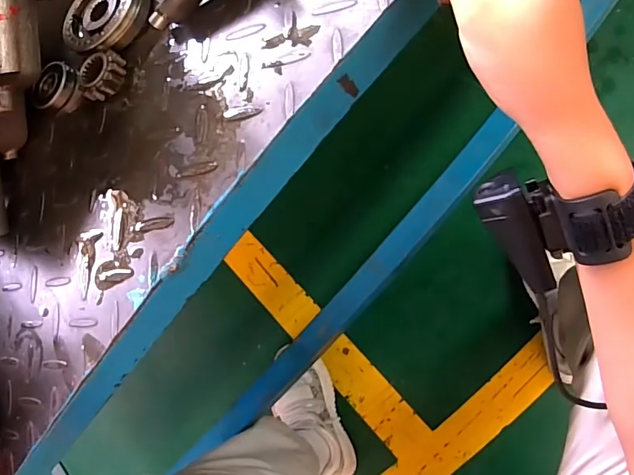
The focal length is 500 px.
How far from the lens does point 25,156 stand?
338 mm

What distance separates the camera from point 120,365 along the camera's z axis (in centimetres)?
28.8

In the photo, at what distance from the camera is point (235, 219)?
27.6 centimetres

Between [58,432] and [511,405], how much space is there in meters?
0.774

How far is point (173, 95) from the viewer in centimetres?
29.1

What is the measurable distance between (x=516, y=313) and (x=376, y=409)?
0.317 m

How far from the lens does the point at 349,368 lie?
93.2 centimetres

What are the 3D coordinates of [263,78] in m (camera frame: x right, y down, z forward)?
(-0.028, -0.088, 0.266)

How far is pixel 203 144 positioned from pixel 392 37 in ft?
0.402

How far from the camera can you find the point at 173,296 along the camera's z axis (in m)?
0.279

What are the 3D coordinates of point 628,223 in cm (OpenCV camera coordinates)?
(15.0, -1.1, 20.7)

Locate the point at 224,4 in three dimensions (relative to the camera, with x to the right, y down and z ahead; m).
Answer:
(-0.053, -0.149, 0.289)

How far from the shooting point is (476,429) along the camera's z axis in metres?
0.837

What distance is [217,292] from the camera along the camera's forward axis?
3.537ft

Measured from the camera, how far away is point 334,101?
273 mm
